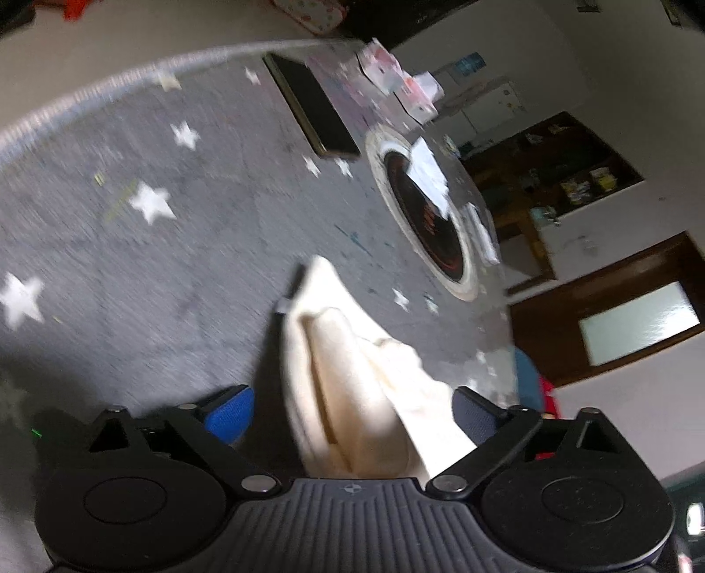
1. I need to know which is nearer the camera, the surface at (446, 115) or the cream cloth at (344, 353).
The cream cloth at (344, 353)
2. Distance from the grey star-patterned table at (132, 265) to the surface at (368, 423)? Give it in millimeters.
137 mm
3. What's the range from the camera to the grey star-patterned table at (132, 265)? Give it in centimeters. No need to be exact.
13 cm
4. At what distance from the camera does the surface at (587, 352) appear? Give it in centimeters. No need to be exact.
203 cm
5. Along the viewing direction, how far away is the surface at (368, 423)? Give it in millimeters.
148 mm
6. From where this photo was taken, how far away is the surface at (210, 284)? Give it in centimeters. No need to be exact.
16 cm
